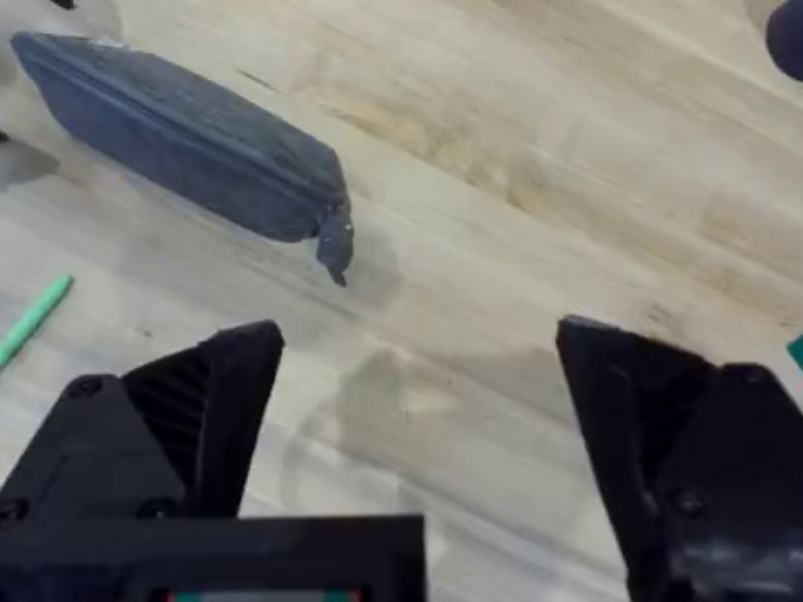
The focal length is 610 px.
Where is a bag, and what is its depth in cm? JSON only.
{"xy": [174, 136], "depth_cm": 37.0}
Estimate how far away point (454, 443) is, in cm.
45.6
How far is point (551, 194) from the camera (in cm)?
47.9
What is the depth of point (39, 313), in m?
0.441
